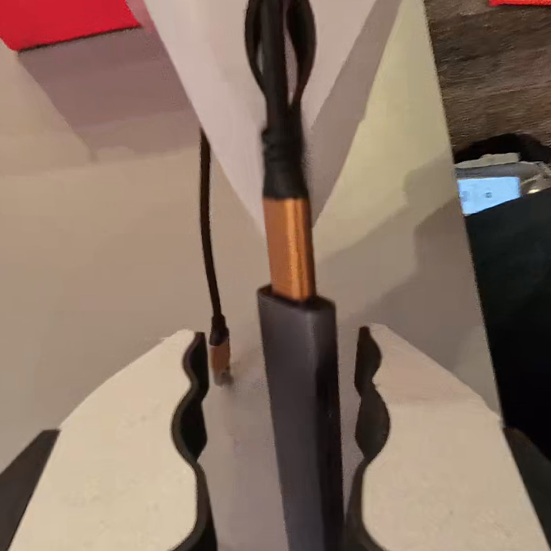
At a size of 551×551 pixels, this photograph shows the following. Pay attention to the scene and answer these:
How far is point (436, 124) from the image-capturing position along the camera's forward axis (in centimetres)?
32.9

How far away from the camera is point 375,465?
0.08 m

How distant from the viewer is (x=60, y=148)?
38.0 cm

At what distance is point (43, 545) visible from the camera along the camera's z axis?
0.06 metres

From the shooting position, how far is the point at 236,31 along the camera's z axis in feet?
0.36

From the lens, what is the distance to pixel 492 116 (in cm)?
120.5

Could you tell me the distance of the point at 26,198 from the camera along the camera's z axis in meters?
0.36

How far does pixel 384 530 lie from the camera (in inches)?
2.59

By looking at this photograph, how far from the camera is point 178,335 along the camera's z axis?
0.12 metres
